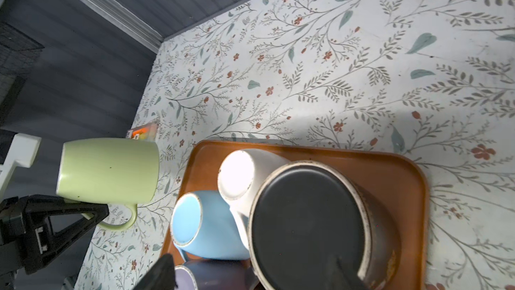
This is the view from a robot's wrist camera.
Input: Which way would a fan aimed from the blue mug at x=205, y=235 at the light green mug at x=109, y=172 push the air, left or right as seen by the camera?
[A] right
[B] left
Output: B
Input: Assuming the lens faces north, is the light green mug at x=109, y=172 east or west of the blue mug at x=205, y=235?
[A] east
[B] west
Output: B
